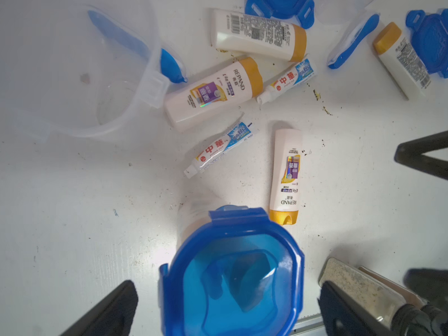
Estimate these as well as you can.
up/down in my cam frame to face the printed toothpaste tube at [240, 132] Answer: Up, in the camera frame.
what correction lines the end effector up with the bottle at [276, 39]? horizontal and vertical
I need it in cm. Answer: Adjust 7.0 cm to the right and 12.9 cm up.
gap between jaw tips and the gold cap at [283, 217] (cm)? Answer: I estimate 18.6 cm.
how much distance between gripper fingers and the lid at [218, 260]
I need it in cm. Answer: 1.4 cm away.
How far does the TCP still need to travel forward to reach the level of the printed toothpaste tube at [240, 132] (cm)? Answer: Around 17.8 cm to go.
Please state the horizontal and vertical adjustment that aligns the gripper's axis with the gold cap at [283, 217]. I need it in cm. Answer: The in-plane displacement from the gripper axis to the gold cap at [283, 217] amounts to 8.8 cm to the right and 7.2 cm down.
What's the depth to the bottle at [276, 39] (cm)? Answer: About 23.1 cm from the camera.
